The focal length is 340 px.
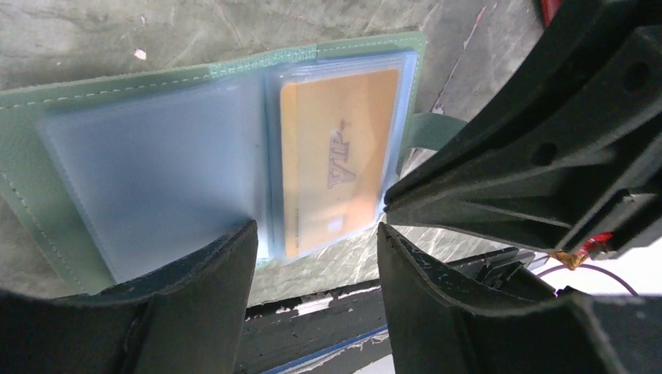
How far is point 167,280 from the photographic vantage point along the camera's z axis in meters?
0.082

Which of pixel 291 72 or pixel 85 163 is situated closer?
pixel 85 163

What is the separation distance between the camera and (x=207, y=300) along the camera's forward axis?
8.8 centimetres

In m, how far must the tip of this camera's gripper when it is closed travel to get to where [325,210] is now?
0.015

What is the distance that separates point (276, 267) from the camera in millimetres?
183

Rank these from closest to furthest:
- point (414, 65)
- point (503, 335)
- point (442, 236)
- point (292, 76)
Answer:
1. point (503, 335)
2. point (292, 76)
3. point (414, 65)
4. point (442, 236)

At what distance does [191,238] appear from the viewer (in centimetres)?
13.3

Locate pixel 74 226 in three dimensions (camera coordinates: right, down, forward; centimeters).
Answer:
(-8.1, 1.2, 10.6)

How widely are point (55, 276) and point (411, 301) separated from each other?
0.118 meters

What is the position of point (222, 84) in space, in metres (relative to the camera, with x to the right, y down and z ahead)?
(-0.035, -0.034, 0.109)

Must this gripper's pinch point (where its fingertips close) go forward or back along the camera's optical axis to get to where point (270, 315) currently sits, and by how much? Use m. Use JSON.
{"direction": "forward", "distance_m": 0.053}

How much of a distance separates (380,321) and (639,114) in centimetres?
27.1

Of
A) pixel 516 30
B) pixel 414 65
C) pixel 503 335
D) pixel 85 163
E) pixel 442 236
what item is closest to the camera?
pixel 503 335

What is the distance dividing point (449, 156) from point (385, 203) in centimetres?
5.1

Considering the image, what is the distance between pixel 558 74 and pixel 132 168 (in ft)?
0.479

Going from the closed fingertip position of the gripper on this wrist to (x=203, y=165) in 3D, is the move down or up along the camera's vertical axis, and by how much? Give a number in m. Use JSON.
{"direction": "up", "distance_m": 0.026}

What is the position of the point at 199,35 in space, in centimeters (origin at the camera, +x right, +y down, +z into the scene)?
(-4.0, -4.7, 10.2)

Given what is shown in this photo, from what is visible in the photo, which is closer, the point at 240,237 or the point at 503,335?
the point at 503,335

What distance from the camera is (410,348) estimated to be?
0.087m

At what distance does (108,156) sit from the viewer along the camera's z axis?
0.100 metres

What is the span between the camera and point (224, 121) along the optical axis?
4.57 inches

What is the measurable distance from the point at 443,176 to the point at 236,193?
9.0 cm

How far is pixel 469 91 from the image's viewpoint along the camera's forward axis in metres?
0.206

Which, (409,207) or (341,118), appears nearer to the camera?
(341,118)

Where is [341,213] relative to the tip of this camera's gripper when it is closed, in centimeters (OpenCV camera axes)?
(1.2, -0.5, 2.0)

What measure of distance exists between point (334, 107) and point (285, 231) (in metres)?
0.060

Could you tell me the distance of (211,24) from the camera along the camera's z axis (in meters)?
0.102
